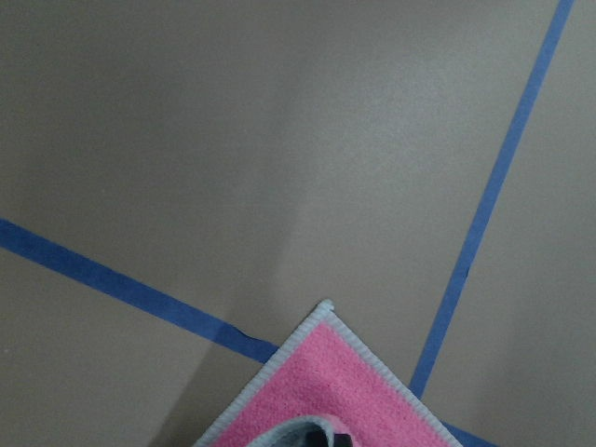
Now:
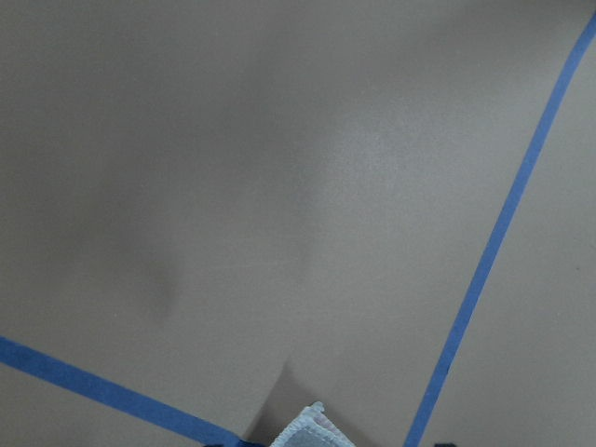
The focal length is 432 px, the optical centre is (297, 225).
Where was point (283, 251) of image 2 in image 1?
[285, 135]
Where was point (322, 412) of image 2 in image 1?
[331, 310]
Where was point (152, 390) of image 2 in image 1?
[147, 277]
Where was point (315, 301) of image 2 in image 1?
[321, 190]
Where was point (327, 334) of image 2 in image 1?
[336, 227]
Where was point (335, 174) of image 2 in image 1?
[338, 55]
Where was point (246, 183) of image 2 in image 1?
[242, 60]
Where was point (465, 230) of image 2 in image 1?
[480, 123]
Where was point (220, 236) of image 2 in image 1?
[216, 114]
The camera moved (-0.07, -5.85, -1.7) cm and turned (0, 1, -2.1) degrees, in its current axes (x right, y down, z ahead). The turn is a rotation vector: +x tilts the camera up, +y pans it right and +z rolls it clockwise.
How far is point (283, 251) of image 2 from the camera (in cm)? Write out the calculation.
In image 1: (285, 135)
Lens distortion: small
Corrected for the turn = (285, 135) rotated by (0, -1, 2.1) degrees = (281, 134)
Shift in y = 134 - 251 = -117 px
Pixels from centre = 134 - 225 = -91 px
Depth = (focal length * move down - pixels from centre * move ahead) / shift = (432 * (-5.85) - (-91) * (-1.7)) / (-117) = (-2527.2 - 154.7) / (-117) = -2681.9 / (-117) = 22.9 cm
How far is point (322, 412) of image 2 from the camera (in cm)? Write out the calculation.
In image 1: (331, 310)
Lens distortion: small
Corrected for the turn = (331, 310) rotated by (0, -1, 2.1) degrees = (320, 311)
Shift in y = 311 - 412 = -101 px
Pixels from centre = 311 - 225 = 86 px
Depth = (focal length * move down - pixels from centre * move ahead) / shift = (432 * (-5.85) - 86 * (-1.7)) / (-101) = (-2527.2 - (-146.2)) / (-101) = -2381 / (-101) = 23.6 cm
